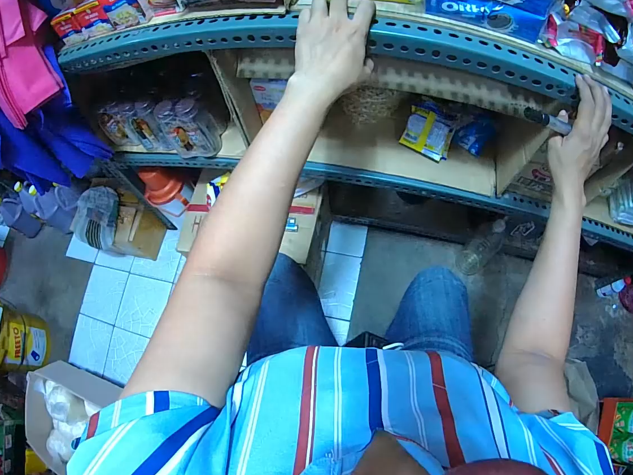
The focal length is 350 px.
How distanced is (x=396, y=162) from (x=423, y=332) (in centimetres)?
33.0

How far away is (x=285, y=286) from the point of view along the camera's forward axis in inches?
25.81

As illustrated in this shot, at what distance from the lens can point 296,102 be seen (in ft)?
1.098

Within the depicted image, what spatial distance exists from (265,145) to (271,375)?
0.212 meters

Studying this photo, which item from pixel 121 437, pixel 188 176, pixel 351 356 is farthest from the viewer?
pixel 188 176

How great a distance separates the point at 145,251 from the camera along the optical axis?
106.4 centimetres

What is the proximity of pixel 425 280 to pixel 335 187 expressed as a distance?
1.486ft

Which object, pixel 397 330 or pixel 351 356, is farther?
pixel 397 330

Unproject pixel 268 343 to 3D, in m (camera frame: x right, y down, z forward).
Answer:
(-0.083, 0.181, 0.575)

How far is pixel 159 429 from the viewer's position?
0.584 ft

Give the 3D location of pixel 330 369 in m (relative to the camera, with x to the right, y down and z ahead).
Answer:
(0.011, 0.106, 0.266)

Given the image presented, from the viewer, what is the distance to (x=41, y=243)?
1191mm

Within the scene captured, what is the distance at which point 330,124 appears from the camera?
27.70 inches

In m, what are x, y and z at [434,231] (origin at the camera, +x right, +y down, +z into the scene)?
(0.378, -0.026, 1.072)

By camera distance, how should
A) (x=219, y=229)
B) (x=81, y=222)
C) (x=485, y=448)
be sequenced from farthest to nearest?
(x=81, y=222) > (x=219, y=229) > (x=485, y=448)

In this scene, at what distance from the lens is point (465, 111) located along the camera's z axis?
2.047ft

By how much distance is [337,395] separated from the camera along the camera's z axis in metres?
0.240

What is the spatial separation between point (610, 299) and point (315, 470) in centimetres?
135.4

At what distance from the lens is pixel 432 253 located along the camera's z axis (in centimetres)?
106.7

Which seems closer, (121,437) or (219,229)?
(121,437)

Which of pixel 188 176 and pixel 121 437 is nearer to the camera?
pixel 121 437

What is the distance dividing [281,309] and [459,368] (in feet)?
1.300

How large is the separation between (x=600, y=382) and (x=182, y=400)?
1288 mm
